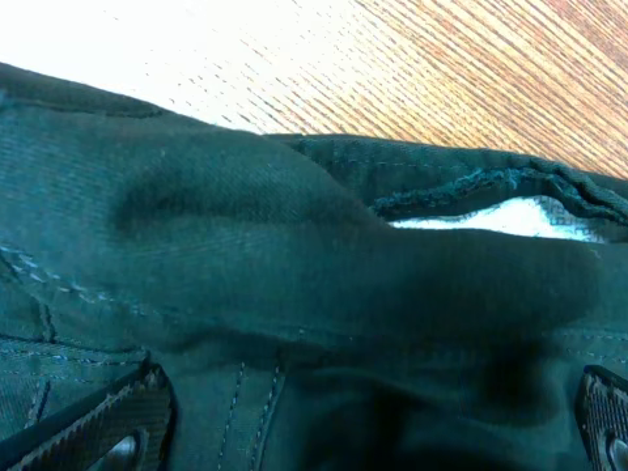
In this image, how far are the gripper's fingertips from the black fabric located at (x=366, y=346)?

16 mm

